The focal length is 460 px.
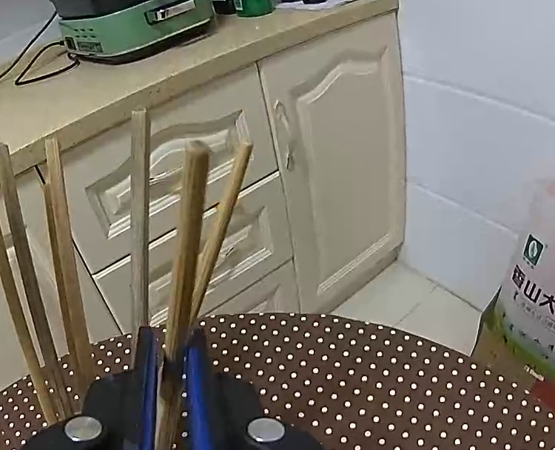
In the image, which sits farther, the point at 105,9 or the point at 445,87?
the point at 445,87

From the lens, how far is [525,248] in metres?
0.75

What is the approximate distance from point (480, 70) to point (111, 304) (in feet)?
2.72

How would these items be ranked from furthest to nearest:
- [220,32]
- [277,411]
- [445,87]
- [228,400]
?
[445,87], [220,32], [277,411], [228,400]

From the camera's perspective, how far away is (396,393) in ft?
0.95

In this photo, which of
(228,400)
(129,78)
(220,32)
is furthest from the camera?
(220,32)

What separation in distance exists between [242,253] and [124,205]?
0.913ft

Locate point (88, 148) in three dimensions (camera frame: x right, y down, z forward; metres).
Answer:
(-0.262, -0.110, 0.596)

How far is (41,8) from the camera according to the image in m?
0.90

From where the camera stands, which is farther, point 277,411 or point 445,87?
point 445,87

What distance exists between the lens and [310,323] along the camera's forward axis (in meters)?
0.35

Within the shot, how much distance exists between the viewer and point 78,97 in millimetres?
640

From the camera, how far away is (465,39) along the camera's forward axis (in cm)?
80.2

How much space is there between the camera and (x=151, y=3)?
0.68 m

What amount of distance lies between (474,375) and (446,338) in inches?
34.81

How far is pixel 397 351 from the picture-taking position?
0.32 meters

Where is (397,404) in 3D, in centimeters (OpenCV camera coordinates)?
(8.5, 11.7, 28.2)

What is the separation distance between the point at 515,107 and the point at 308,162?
443 millimetres

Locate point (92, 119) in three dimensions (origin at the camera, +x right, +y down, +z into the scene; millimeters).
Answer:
(-249, -148, 578)

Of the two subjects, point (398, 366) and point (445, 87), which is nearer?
point (398, 366)

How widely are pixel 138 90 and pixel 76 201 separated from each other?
18.7 centimetres

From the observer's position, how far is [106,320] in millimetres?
741

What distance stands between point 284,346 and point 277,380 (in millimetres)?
29
